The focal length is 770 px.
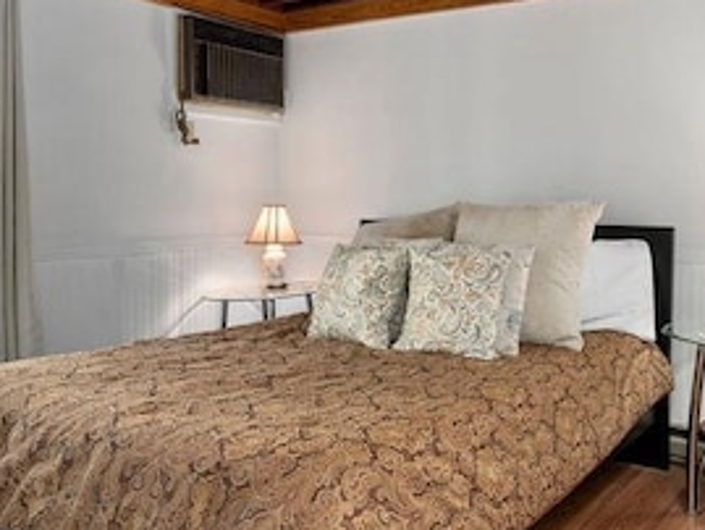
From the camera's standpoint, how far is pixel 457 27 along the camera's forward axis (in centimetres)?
387

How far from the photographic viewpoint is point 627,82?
10.9 feet

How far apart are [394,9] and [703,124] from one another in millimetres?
1772

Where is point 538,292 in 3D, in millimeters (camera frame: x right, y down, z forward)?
(709, 100, 2837)

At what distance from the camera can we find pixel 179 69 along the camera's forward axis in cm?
405

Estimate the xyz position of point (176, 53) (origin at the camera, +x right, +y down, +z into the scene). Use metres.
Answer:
(-0.88, -1.09, 4.05)

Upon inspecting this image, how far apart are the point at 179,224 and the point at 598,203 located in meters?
2.14

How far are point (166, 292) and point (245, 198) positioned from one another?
744 millimetres

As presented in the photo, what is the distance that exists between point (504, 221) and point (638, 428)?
1.01 metres

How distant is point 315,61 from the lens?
4461 mm

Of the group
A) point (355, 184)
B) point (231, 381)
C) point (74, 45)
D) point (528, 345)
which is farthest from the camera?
point (355, 184)

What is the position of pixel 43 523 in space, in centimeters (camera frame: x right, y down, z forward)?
(-71, 60, 196)

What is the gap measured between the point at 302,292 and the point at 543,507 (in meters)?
2.30

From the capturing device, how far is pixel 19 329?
130 inches

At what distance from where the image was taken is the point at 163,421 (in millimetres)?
1937

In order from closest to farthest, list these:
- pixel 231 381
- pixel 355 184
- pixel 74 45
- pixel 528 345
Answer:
pixel 231 381, pixel 528 345, pixel 74 45, pixel 355 184

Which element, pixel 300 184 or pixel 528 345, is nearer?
pixel 528 345

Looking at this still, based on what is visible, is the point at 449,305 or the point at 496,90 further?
the point at 496,90

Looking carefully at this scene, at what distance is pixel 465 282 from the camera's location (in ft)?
8.87

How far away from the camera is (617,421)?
2523mm

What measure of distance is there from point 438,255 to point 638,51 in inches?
55.6

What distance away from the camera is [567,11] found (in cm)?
349
